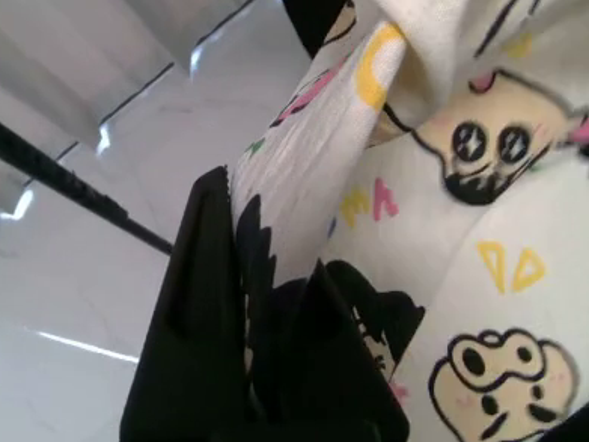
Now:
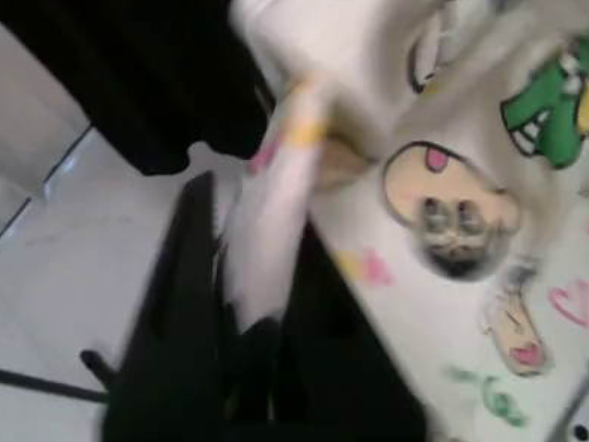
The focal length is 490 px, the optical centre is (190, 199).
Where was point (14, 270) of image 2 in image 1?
[143, 132]
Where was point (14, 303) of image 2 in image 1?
[138, 164]
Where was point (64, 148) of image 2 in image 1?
[218, 19]
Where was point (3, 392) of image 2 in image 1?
[115, 242]
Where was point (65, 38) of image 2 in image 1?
out of view
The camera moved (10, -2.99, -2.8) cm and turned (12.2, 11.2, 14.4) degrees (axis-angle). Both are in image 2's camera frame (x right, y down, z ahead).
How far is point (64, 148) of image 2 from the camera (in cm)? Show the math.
Match in image 1: (218, 19)
Lens distortion: small
Corrected for the turn = (218, 19) rotated by (-12.2, -11.2, -14.4) degrees = (92, 138)
Parallax in x = 92 − 64 = 28 px
Pixels from centre = 92 − 190 = -98 px
Depth = (focal length × move right − pixels from centre × move ahead) / parallax = (490 × 10 − (-98) × (-2.8)) / 28 = (4900 − 274.4) / 28 = 4625.6 / 28 = 165.2 cm
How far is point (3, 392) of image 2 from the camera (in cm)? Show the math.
Match in image 1: (115, 242)
Lens distortion: small
Corrected for the turn = (115, 242) rotated by (-12.2, -11.2, -14.4) degrees = (36, 387)
Parallax in x = 36 − 3 = 33 px
Pixels from centre = 36 − 190 = -154 px
Depth = (focal length × move right − pixels from centre × move ahead) / parallax = (490 × 10 − (-154) × (-2.8)) / 33 = (4900 − 431.2) / 33 = 4468.8 / 33 = 135.4 cm
